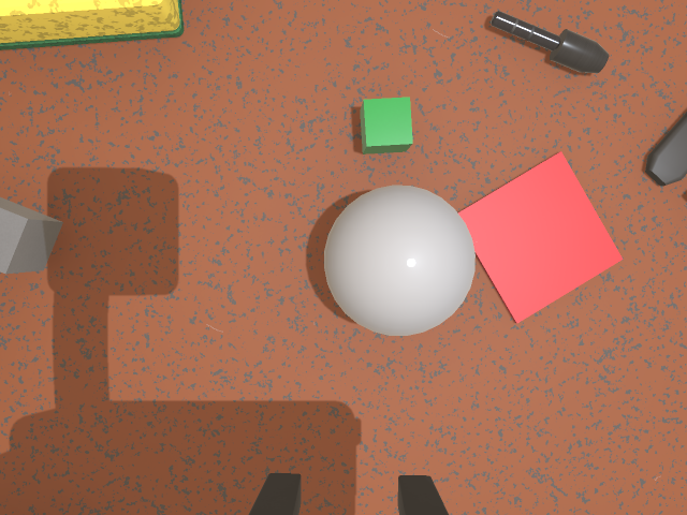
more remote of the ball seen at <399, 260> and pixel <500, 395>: pixel <500, 395>
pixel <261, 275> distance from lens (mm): 233
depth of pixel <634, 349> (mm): 241
